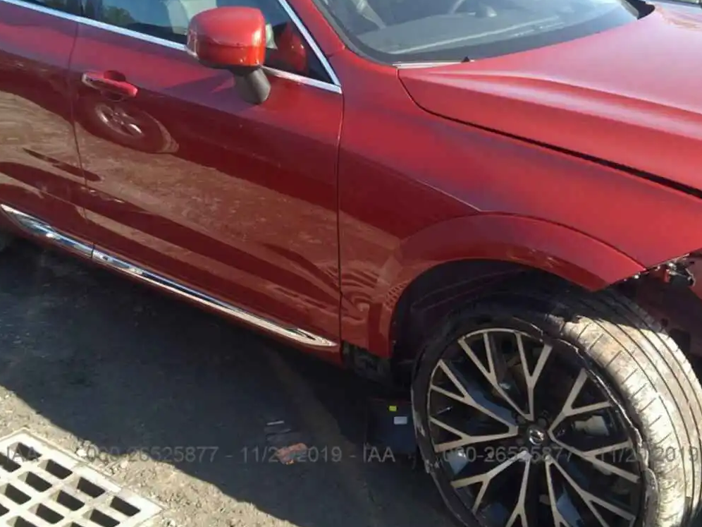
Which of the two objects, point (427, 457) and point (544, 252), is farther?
point (427, 457)

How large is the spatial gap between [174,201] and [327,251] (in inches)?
26.6

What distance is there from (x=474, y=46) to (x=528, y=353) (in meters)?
0.98

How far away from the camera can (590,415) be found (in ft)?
8.41

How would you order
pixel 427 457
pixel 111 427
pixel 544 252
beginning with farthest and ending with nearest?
pixel 111 427 → pixel 427 457 → pixel 544 252

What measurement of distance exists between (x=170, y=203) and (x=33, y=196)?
2.94ft

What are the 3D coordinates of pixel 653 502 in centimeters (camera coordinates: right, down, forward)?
(78, 61, 250)

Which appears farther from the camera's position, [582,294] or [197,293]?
[197,293]

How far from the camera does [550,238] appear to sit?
2391 millimetres

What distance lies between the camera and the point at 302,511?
3.13 m

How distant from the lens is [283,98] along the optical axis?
2920 mm

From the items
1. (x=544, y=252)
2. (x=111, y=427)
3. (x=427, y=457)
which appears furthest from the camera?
(x=111, y=427)

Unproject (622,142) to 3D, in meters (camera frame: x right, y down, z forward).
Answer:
(0.69, -0.30, 2.40)

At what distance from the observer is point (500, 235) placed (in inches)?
97.2

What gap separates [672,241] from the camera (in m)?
2.26

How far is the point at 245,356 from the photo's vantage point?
3985 millimetres

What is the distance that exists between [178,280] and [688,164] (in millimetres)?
1878

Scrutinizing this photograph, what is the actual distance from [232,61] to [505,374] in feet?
3.82

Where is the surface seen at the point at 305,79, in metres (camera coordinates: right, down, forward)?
(-0.13, -0.55, 2.89)

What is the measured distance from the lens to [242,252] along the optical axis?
320 centimetres

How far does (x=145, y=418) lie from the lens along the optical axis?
3620mm

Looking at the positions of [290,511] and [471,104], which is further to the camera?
[290,511]

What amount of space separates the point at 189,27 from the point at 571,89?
1.12 meters
